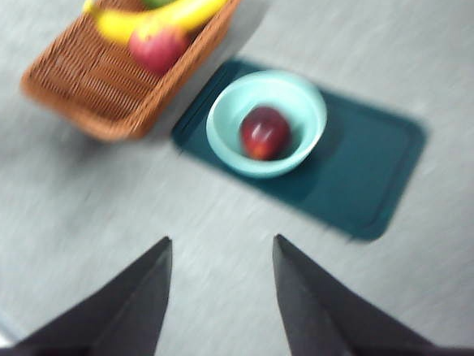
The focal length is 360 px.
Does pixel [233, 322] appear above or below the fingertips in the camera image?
Below
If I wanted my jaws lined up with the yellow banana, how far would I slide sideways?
Left: 63 mm
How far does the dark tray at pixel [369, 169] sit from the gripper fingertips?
319 mm
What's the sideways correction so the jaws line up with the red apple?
Left: 77 mm
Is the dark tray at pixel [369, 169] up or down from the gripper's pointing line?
Down
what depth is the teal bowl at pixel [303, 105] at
405 mm
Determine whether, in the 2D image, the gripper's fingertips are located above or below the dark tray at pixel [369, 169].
Below
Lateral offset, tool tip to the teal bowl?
Right: 92 mm
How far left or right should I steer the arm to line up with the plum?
Right: 46 mm
